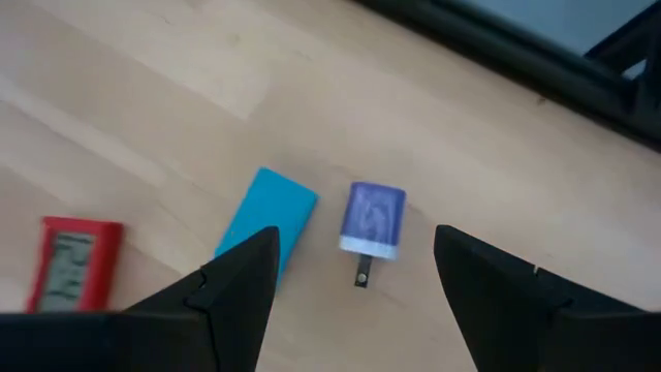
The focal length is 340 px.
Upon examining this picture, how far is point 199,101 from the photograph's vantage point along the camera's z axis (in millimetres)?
199

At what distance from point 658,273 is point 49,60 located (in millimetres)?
375

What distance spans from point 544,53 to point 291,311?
20.2 centimetres

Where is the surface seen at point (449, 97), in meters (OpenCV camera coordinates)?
(0.072, -0.052, 0.199)

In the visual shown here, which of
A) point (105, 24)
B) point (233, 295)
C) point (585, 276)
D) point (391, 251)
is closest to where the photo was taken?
point (233, 295)

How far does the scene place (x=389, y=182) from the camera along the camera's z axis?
19.1 centimetres

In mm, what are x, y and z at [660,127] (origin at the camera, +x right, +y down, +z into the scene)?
(184, -32, 185)

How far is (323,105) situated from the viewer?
0.651 feet

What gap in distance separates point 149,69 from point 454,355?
9.44 inches

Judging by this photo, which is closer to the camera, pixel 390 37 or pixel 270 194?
pixel 270 194

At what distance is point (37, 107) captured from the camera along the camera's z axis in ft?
0.651

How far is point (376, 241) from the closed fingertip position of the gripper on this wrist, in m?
0.051

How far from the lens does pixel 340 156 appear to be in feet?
0.635

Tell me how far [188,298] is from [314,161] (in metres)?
0.137

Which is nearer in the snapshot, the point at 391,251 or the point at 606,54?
the point at 391,251

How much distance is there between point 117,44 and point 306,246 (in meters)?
0.170

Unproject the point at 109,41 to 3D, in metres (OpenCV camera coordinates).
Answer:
(-0.136, -0.088, 0.205)

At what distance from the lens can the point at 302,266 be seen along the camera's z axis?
0.604ft

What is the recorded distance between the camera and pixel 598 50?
191mm

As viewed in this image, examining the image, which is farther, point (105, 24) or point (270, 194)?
point (105, 24)

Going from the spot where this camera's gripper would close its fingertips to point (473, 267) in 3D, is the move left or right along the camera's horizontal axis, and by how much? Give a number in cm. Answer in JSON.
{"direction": "right", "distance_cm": 2.5}

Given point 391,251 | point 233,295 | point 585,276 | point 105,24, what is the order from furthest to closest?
1. point 105,24
2. point 585,276
3. point 391,251
4. point 233,295

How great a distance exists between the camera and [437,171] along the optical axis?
7.57 inches

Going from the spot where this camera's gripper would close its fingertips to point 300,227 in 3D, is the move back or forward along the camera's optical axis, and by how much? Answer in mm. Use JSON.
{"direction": "forward", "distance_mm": 63}

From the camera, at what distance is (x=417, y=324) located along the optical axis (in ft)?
0.588

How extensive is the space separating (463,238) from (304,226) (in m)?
0.098

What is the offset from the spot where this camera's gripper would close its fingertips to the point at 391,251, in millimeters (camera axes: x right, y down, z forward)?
(19, 13, 48)
